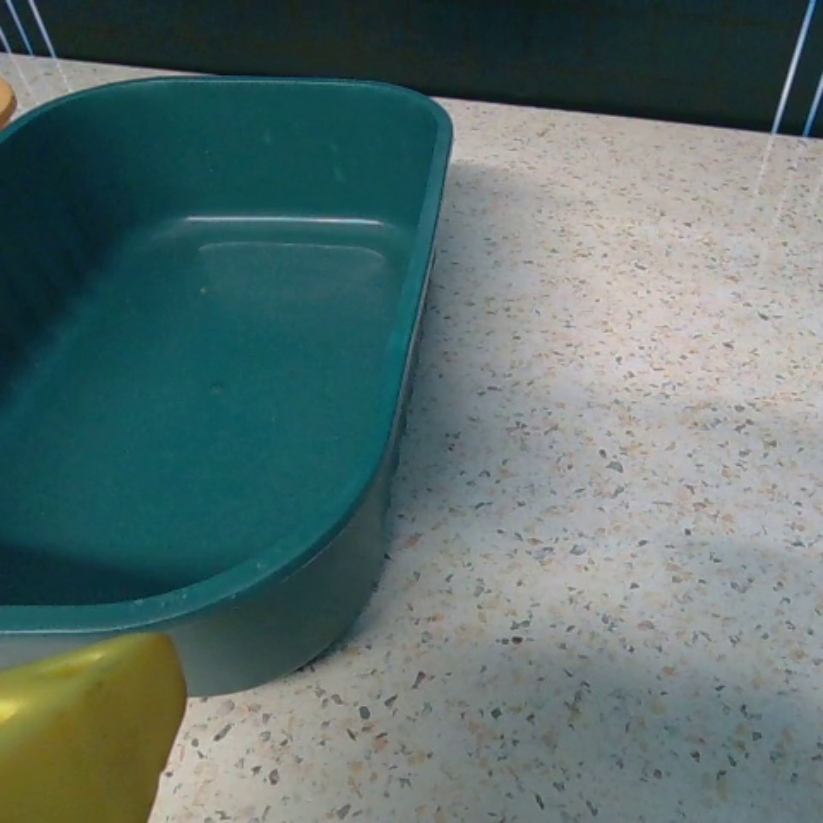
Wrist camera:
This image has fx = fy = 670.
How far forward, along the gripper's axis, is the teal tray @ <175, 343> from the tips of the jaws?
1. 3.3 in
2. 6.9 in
2.

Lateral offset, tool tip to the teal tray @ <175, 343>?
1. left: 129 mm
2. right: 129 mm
1.

